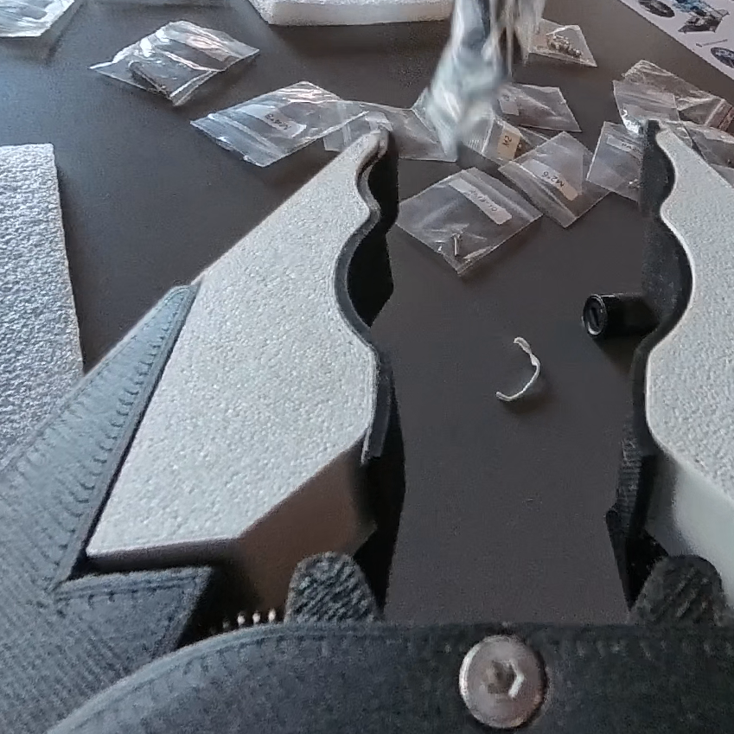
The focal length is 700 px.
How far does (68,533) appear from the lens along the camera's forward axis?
0.077 meters

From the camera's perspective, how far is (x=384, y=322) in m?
0.243

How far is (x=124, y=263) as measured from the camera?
0.240m

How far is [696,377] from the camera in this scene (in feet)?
0.246

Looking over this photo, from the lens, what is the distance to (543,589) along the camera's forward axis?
0.649ft

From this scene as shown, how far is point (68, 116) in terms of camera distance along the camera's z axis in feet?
0.909

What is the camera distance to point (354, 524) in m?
0.081

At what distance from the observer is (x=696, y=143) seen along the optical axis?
35.7 cm
